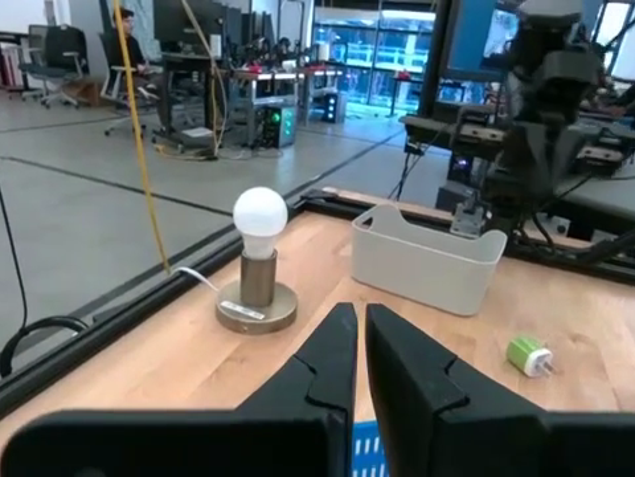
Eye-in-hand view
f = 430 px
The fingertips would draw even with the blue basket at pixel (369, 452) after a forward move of 0.140m.
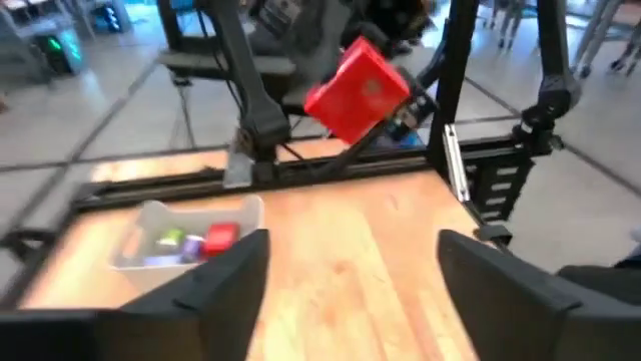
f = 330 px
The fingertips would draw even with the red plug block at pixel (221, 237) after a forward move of 0.356m.
